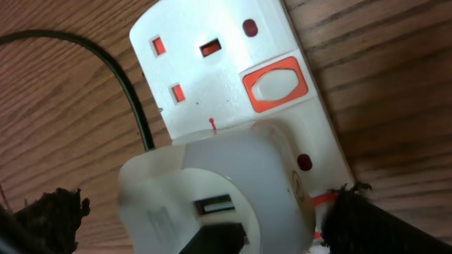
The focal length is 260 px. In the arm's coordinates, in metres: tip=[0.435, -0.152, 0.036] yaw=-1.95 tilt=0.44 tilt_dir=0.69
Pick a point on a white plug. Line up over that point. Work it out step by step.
White plug: at (218, 182)
Spot straight below the gripper: (207, 203)
Offset right in the image ≈ 0.009 m
Offset up in the image ≈ 0.018 m
Image right, in the arm's axes = (cos(yaw), sin(yaw)) = (cos(-1.95), sin(-1.95)) = (-0.370, -0.929)
Image up, in the arm's axes = (-sin(yaw), cos(yaw)) = (0.929, -0.370)
Move = offset right * image right + offset up * image up = 0.009 * (-0.370, -0.929) + 0.018 * (0.929, -0.370) = (0.013, -0.015) m
New position = tip + move = (0.435, -0.152) + (0.013, -0.015) = (0.448, -0.167) m
Distance to move = sqrt(0.013^2 + (-0.015)^2) = 0.01985 m
Already lined up (within 0.02 m)? 0.01985 < 0.02, so yes
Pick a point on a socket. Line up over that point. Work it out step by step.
Socket: at (218, 61)
Spot straight below the gripper: (207, 203)
Offset right in the image ≈ -0.004 m
Offset up in the image ≈ 0.050 m
Image right, in the arm's axes = (cos(yaw), sin(yaw)) = (cos(-1.95), sin(-1.95)) = (-0.370, -0.929)
Image up, in the arm's axes = (-sin(yaw), cos(yaw)) = (0.929, -0.370)
Move = offset right * image right + offset up * image up = -0.004 * (-0.370, -0.929) + 0.050 * (0.929, -0.370) = (0.048, -0.015) m
New position = tip + move = (0.435, -0.152) + (0.048, -0.015) = (0.483, -0.167) m
Distance to move = sqrt(0.048^2 + (-0.015)^2) = 0.050 m
Already lined up (within 0.02 m)? 0.050 >= 0.02, so no
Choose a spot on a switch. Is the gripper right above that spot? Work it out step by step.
Switch: at (275, 86)
Spot straight below the gripper: (207, 203)
Offset right in the image ≈ 0.018 m
Offset up in the image ≈ 0.042 m
Image right, in the arm's axes = (cos(yaw), sin(yaw)) = (cos(-1.95), sin(-1.95)) = (-0.370, -0.929)
Image up, in the arm's axes = (-sin(yaw), cos(yaw)) = (0.929, -0.370)
Move = offset right * image right + offset up * image up = 0.018 * (-0.370, -0.929) + 0.042 * (0.929, -0.370) = (0.032, -0.032) m
New position = tip + move = (0.435, -0.152) + (0.032, -0.032) = (0.467, -0.184) m
Distance to move = sqrt(0.032^2 + (-0.032)^2) = 0.045 m
Lined up (within 0.02 m)? 0.045 >= 0.02, so no
